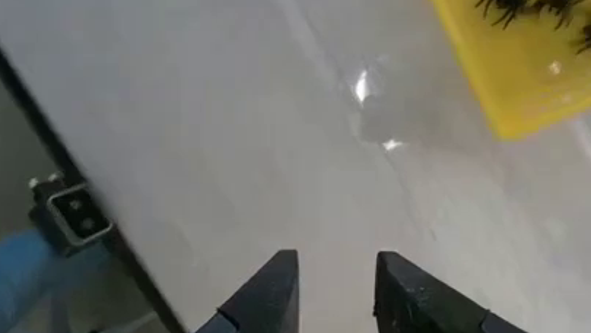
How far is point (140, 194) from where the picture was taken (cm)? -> 38.8
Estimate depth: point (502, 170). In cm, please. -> 30.9
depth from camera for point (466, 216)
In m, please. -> 0.320
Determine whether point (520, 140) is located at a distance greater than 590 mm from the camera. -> no
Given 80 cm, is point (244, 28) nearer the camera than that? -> yes
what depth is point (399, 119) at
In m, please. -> 0.322
